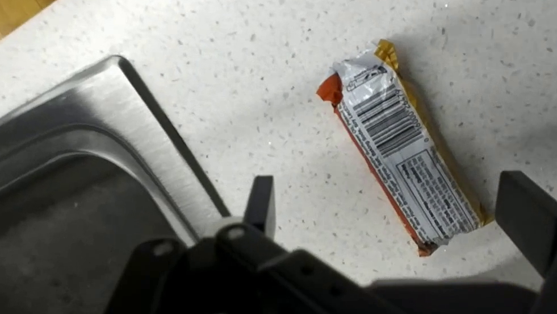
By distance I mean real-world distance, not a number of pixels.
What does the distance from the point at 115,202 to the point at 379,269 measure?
1.034 ft

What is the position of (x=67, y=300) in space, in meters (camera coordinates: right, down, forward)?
(-0.266, 0.181, 0.553)

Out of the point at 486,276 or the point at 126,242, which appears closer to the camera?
the point at 486,276

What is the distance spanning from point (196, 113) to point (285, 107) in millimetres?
57

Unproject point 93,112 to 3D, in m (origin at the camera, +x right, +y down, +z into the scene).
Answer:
(-0.118, -0.029, 0.275)

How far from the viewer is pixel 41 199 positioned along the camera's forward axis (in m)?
0.480

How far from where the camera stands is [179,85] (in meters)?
0.255

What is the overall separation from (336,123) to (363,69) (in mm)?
42

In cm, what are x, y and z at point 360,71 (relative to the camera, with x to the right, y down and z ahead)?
(4.2, -4.3, 20.8)

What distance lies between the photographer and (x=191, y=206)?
0.288 meters

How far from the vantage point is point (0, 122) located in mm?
297

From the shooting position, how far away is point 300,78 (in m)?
0.234

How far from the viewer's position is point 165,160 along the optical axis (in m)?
0.277

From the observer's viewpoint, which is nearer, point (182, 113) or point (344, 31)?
point (344, 31)

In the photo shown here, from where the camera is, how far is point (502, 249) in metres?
0.244

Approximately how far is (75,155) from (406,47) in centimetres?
23.5

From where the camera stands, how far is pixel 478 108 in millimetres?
216

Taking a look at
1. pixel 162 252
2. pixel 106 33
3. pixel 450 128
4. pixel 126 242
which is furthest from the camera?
pixel 126 242

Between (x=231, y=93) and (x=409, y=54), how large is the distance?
104 millimetres

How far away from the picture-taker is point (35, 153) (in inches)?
12.14

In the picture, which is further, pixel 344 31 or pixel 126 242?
pixel 126 242

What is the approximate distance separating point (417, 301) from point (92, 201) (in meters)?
0.452

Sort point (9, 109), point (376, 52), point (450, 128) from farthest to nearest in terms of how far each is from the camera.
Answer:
point (9, 109) → point (450, 128) → point (376, 52)
